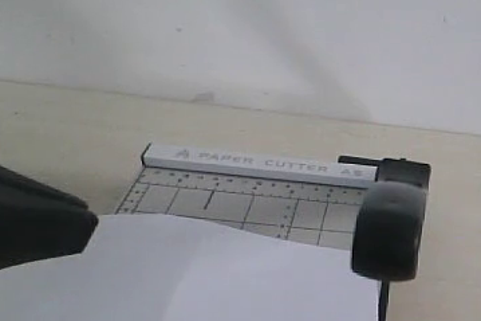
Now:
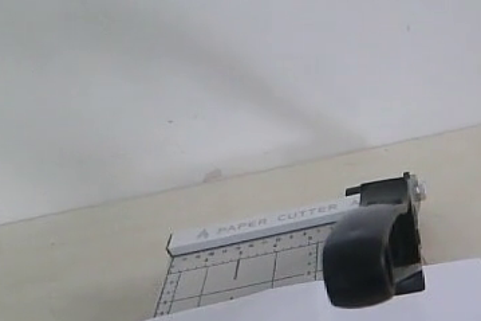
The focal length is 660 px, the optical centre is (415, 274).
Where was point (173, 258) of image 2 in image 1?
[145, 168]
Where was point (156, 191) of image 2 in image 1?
[140, 94]
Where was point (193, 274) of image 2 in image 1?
[162, 191]
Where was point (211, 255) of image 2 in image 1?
[185, 177]
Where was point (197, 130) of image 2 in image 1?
[203, 48]
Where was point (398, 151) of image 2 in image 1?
[397, 135]
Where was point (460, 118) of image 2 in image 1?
[465, 123]
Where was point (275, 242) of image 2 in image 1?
[255, 185]
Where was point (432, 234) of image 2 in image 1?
hidden
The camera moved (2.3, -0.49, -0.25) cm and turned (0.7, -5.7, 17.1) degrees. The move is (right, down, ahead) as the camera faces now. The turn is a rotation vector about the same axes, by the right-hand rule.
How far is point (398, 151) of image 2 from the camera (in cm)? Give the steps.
Match in image 1: (397, 135)
Lens distortion: small
Corrected for the turn = (397, 135) rotated by (-0.7, 5.7, -17.1) degrees = (423, 145)
Disparity in x = 423 - 398 = 25 px
Pixels from centre = 423 - 415 = 8 px
Depth = (focal length × move right - pixels from centre × move ahead) / disparity = (660 × 2.3 - 8 × (-0.25)) / 25 = (1518 - (-2)) / 25 = 1520 / 25 = 60.8 cm
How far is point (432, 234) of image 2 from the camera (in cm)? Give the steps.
Match in image 1: hidden, so can't triangulate
Estimated depth ≈ 50.6 cm
